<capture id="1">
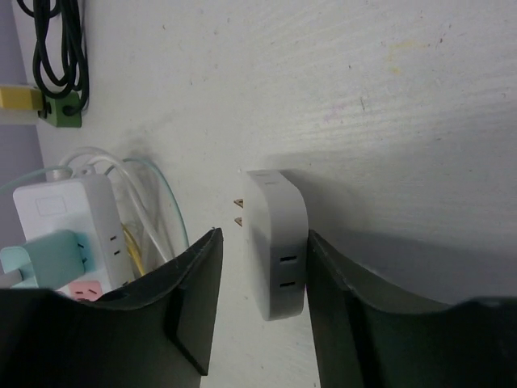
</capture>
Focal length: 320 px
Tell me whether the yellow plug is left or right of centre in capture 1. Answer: left
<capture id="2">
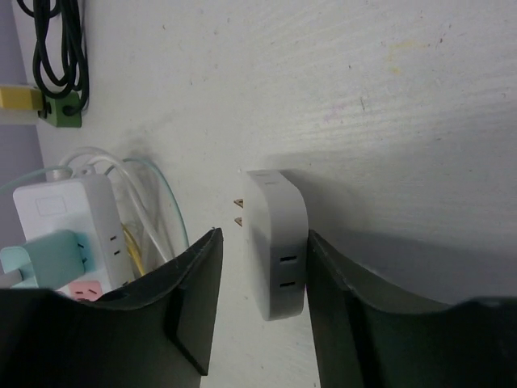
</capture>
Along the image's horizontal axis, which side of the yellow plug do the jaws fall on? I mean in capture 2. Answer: right
